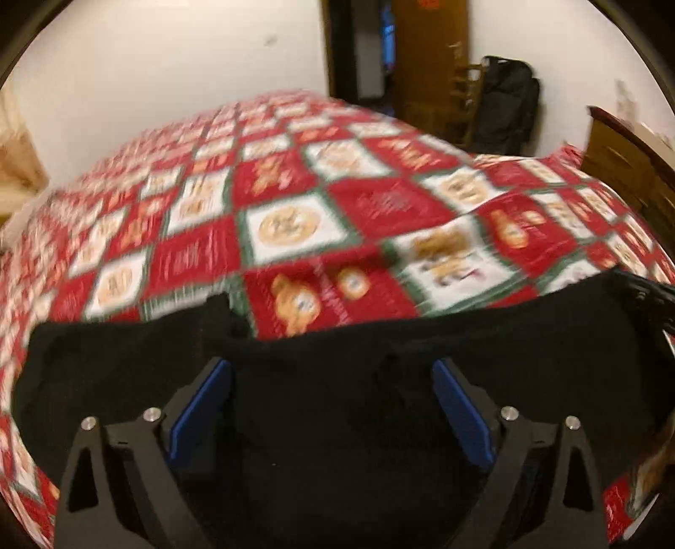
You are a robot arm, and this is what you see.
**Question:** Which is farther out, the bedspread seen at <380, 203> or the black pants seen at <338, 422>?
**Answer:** The bedspread

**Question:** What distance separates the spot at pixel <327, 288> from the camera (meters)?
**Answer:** 0.171 meters

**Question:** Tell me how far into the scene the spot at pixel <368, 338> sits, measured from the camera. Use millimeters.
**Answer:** 125 millimeters

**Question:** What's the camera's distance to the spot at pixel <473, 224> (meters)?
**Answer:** 0.181 meters

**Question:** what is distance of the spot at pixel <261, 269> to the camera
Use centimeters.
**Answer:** 18.3 centimeters

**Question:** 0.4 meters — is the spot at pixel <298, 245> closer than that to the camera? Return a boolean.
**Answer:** True

